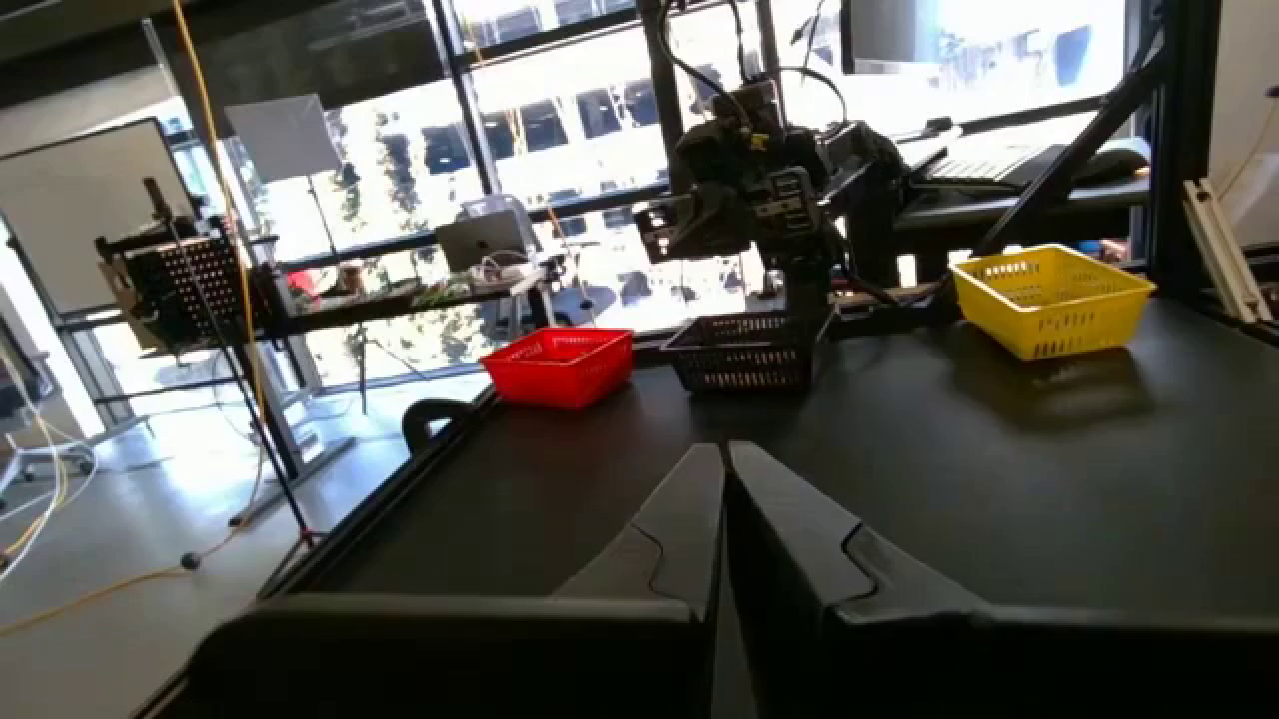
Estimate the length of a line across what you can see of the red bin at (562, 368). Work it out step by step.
True size ~ 16.5 cm
Edge pixels: (486, 368), (630, 368)
Size in the image = 630 - 486 = 144 px
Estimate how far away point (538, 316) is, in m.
2.468
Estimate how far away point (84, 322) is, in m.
3.595
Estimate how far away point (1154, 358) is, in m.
0.535
